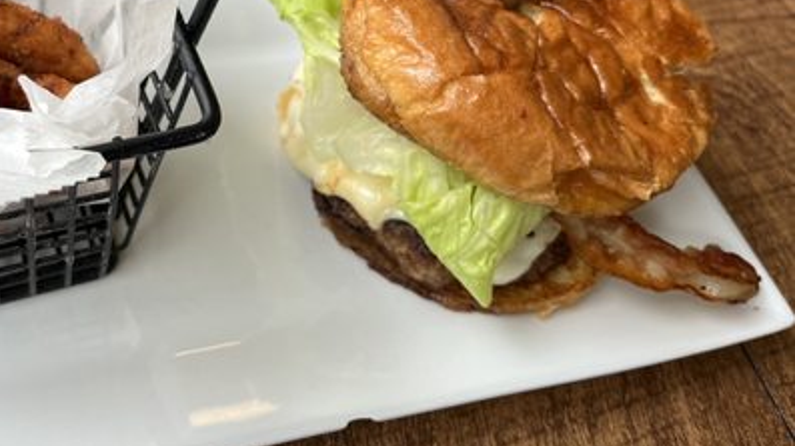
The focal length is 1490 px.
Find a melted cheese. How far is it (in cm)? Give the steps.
Location: (381, 189)
Edges: (281, 137), (531, 265)
Span in pixels = √((531 - 281)² + (265 - 137)²) = 281 px
Actual span ≈ 8.0 cm
Depth = focal length · actual span / span in pixels = 1490 · 8.0 / 281 = 42.4 cm
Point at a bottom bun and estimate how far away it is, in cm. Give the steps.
Location: (439, 283)
Edges: (321, 221), (583, 295)
Span in pixels = √((583 - 321)² + (295 - 221)²) = 272 px
Actual span ≈ 7.7 cm
Depth = focal length · actual span / span in pixels = 1490 · 7.7 / 272 = 42.2 cm
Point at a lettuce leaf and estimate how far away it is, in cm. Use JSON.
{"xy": [377, 147], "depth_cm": 42.8}
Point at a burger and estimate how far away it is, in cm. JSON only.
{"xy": [495, 115], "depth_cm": 38.6}
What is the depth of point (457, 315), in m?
0.415
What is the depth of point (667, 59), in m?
0.427
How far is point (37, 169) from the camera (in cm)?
34.1
